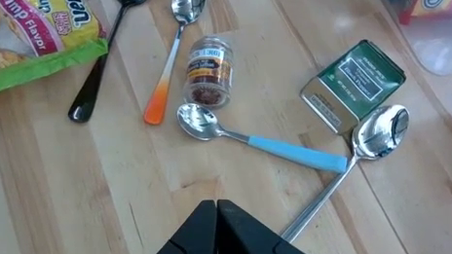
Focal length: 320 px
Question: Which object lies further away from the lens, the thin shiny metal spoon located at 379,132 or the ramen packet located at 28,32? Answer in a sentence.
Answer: In this photo, of the thin shiny metal spoon located at 379,132 and the ramen packet located at 28,32, the more distant one is the thin shiny metal spoon.

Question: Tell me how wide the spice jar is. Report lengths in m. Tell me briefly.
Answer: The spice jar has a width of 0.038 metres.

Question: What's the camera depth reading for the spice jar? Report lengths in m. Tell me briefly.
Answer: The spice jar sits 0.260 metres from the camera.

